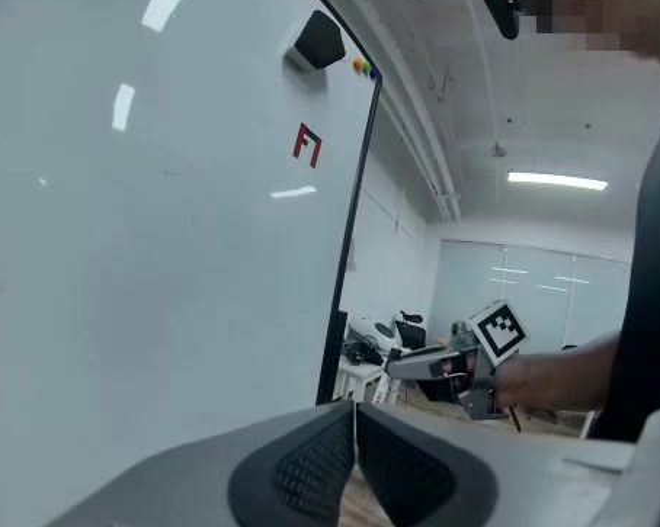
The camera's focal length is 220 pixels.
1. Tell me which of the point at (521, 362) and the point at (332, 132) sits nearer to the lens.
The point at (521, 362)
2. How far into the scene is the point at (473, 224), counting from the camera in meters?
3.15 m
3. Figure out whether the point at (480, 118) or the point at (207, 379) is nearer the camera.
The point at (207, 379)
4. Distance between the point at (332, 132) and the point at (452, 317) please
In meters, please.
3.47 m
5. Report the depth value at the point at (452, 317). In meters, please.
3.06 m
6. How much distance lies between the point at (207, 379) and the point at (521, 362), point to point in meters?
0.40 m
7. Determine whether the point at (502, 280) is located at a distance greater than 2 m from the camera.
Yes
